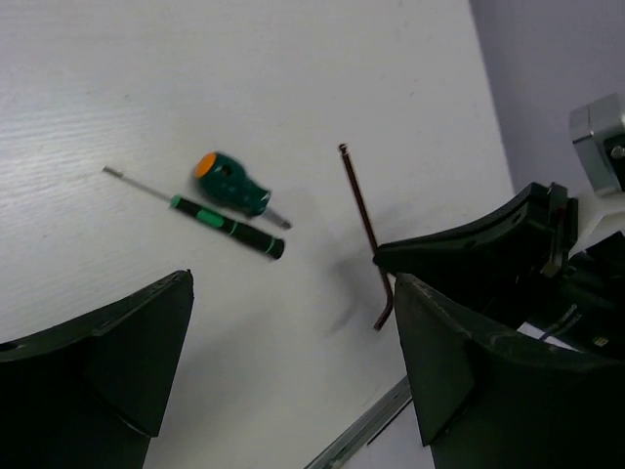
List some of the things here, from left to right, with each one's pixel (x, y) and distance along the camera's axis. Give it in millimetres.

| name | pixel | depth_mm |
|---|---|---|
| green stubby screwdriver | [223, 179] | 279 |
| black green precision screwdriver | [263, 242] | 314 |

